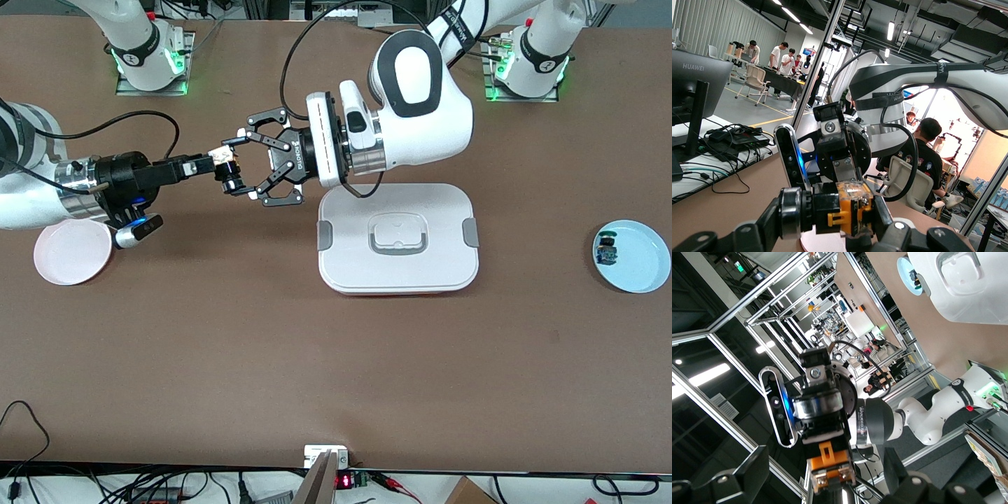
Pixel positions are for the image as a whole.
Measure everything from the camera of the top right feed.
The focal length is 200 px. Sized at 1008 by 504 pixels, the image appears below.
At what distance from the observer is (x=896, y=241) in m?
0.097

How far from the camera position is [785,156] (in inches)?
11.13

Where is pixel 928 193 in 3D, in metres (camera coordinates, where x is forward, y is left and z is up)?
(1.808, -0.771, -0.578)

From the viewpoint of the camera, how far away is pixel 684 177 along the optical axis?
73.8 centimetres

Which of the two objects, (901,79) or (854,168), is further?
(901,79)

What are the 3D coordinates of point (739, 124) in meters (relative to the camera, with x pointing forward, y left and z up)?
(1.160, 0.589, 0.020)

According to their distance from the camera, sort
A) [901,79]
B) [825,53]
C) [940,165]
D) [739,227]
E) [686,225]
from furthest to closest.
[940,165] > [825,53] > [686,225] > [901,79] > [739,227]

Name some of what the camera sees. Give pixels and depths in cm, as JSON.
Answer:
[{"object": "orange switch", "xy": [848, 212], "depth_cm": 13.5}]

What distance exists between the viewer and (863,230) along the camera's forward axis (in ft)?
0.455

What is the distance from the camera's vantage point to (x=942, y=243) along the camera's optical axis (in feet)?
0.311

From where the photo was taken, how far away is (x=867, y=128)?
0.397 meters

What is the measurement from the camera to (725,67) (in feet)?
3.298

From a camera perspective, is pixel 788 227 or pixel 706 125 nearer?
pixel 788 227

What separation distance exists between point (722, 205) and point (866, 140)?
2.090ft

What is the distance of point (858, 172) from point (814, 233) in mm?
531

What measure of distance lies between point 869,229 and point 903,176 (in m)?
1.873

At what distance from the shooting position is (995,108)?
14.28 inches

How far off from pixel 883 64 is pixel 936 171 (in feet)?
5.830
